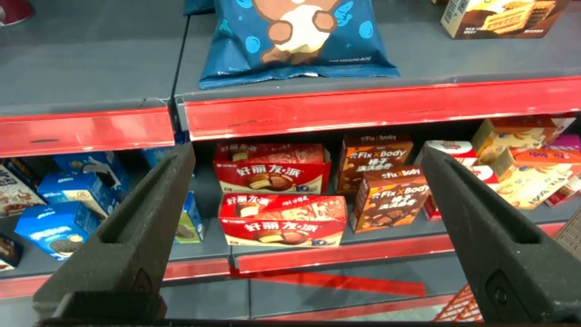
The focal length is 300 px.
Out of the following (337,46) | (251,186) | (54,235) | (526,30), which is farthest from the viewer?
(251,186)

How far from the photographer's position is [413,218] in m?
0.769

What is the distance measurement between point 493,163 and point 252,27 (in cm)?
72.5

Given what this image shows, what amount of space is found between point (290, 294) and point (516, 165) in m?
0.769

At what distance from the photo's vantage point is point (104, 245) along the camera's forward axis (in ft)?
0.251

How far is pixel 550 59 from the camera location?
1.225 feet

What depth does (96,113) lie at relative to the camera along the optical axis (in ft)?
0.988

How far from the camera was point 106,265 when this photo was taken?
71 mm

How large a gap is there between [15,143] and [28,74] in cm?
8.3

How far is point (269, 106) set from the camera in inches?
12.42

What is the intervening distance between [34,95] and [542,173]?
0.923 m

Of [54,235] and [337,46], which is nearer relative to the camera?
[337,46]

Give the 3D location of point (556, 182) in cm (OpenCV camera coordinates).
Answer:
(62.6, 4.7, 69.5)

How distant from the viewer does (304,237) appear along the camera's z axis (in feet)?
2.242

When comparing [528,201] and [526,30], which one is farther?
[528,201]

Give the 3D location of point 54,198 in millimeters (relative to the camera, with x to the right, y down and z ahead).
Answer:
(-454, 71, 572)

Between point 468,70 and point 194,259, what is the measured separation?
0.651 m

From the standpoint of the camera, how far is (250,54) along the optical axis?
0.960 ft

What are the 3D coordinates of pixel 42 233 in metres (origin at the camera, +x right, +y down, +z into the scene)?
(-0.461, 0.134, 0.553)

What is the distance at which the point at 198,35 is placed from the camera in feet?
1.261

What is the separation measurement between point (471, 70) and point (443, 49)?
0.050m

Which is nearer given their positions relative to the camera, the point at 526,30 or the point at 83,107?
the point at 83,107

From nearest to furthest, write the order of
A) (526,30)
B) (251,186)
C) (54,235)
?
(526,30), (54,235), (251,186)
